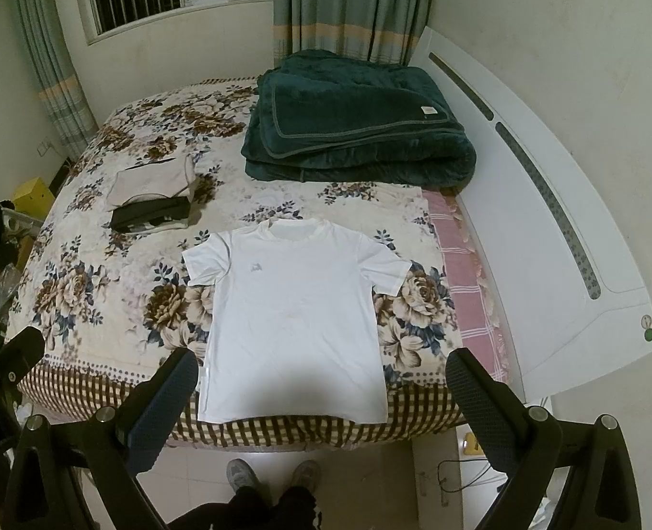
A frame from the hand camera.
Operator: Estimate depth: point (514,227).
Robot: about 0.818 m
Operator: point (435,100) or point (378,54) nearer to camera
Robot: point (435,100)
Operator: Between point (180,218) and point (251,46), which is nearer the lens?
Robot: point (180,218)
